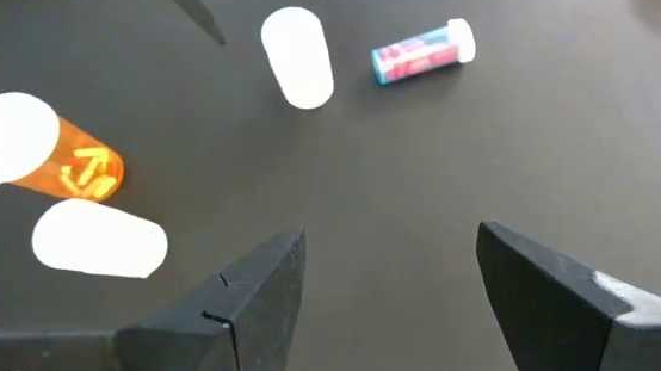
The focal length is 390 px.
Query: Hit the white bottle @ column 98, row 240 sideways toward the farthest side edge of the frame. Which way is that, left or right?
Result: right
Query: Would the orange bottle @ column 56, row 155 survive a crop that discards everything to the right of the gripper?
Result: yes
Query: Suppose the photo is turned upside down. Does the white bottle @ column 98, row 240 end up nearer the top than the orange bottle @ column 56, row 155?
Result: yes
